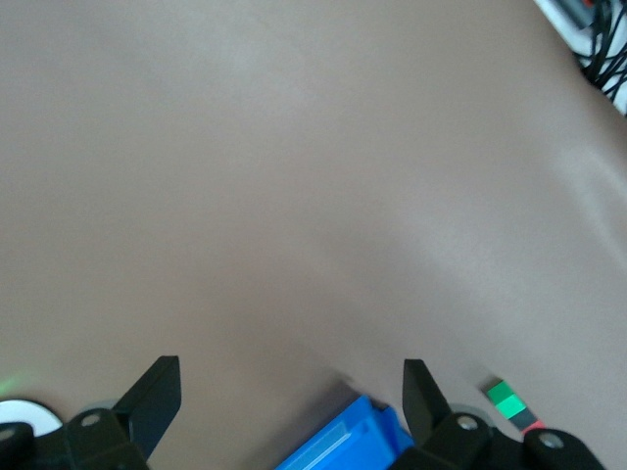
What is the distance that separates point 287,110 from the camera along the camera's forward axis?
48.9 centimetres

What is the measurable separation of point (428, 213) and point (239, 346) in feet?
1.12

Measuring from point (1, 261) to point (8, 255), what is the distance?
1.6cm

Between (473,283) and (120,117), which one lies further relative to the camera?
(473,283)

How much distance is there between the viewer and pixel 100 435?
98 millimetres

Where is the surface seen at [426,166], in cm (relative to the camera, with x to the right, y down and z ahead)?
(14.8, -9.7, 50.9)

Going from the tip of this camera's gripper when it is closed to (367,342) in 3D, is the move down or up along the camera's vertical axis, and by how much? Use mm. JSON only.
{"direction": "down", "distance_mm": 93}

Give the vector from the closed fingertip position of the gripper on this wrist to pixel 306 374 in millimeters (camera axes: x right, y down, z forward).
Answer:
(-6, 147, 423)

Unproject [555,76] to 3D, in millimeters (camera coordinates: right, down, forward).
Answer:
(309, -210, 486)

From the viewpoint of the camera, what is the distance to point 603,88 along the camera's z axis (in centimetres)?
48.4

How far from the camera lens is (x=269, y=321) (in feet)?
1.86

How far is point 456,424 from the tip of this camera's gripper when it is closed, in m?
0.08

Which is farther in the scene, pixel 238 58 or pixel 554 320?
pixel 554 320

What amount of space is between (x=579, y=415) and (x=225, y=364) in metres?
0.57

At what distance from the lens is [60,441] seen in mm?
101

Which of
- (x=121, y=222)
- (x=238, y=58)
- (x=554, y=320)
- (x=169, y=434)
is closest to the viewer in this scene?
(x=238, y=58)

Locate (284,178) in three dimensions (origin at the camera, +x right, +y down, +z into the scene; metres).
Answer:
(-0.043, -0.082, 0.512)

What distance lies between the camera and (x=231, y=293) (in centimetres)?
55.5

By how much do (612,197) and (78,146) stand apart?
732 millimetres

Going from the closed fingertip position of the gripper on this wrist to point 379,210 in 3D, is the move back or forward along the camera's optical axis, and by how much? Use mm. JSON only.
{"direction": "forward", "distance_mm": 359}

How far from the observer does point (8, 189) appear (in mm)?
520

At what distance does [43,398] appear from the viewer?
0.60m

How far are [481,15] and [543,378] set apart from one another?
0.54 m

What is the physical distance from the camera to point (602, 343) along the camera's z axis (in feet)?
1.90

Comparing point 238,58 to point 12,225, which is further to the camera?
point 12,225

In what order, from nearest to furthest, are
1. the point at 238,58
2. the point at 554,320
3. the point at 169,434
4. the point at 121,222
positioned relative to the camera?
the point at 238,58 < the point at 121,222 < the point at 554,320 < the point at 169,434

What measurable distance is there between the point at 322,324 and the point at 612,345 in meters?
0.45
